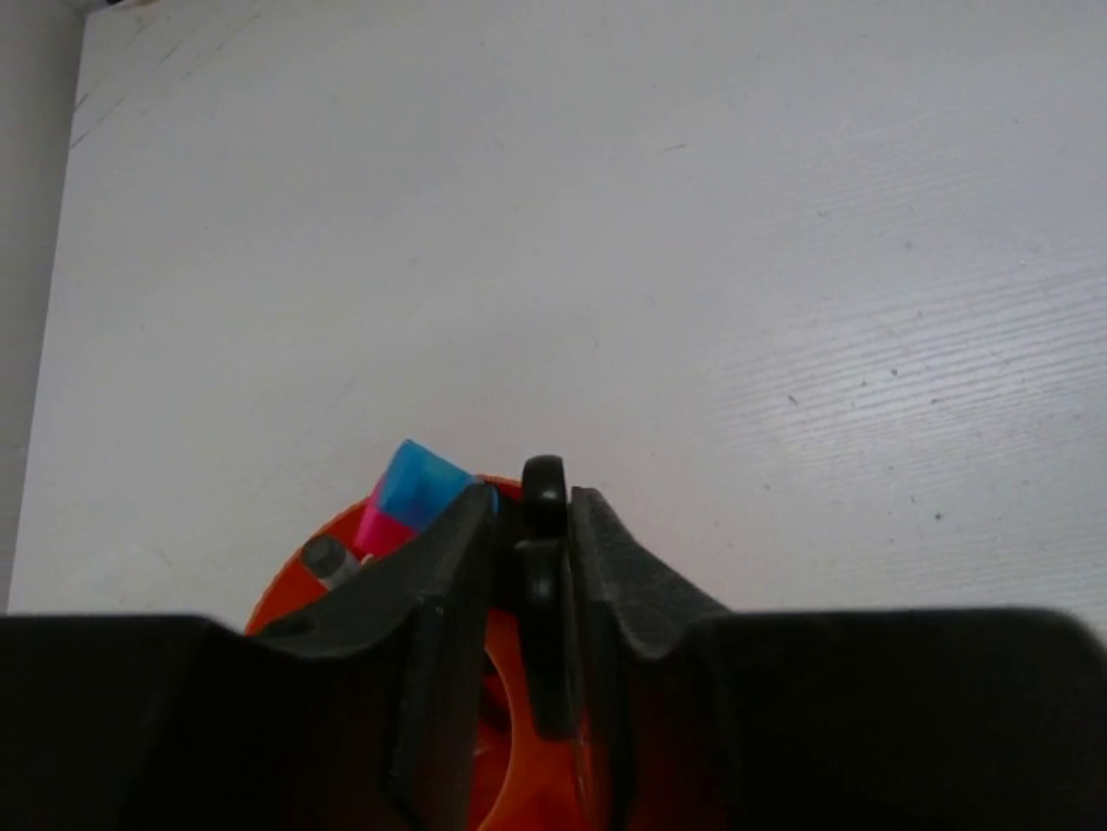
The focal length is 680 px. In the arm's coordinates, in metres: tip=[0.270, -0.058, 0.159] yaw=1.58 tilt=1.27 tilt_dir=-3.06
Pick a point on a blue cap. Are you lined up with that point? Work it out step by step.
Blue cap: at (421, 483)
Where the gripper would land if lowered straight down: (531, 499)
Error right in the picture ≈ -0.043 m
Error up in the picture ≈ 0.016 m
Picture right, in the arm's axes = (cos(yaw), sin(yaw)) = (cos(1.58), sin(1.58)) = (-0.009, 1.000)
Picture up, in the arm's axes = (-sin(yaw), cos(yaw)) = (-1.000, -0.009)
Move = error right × picture right + error up × picture up = -0.043 × (-0.009, 1.000) + 0.016 × (-1.000, -0.009) = (-0.016, -0.043) m
Goal = tip + move = (0.270, -0.058) + (-0.016, -0.043) = (0.254, -0.101) m
Distance to move = √((-0.016)² + (-0.043)²) = 0.046 m
Lined up (within 0.02 m)? 0.046 ≥ 0.02, so no
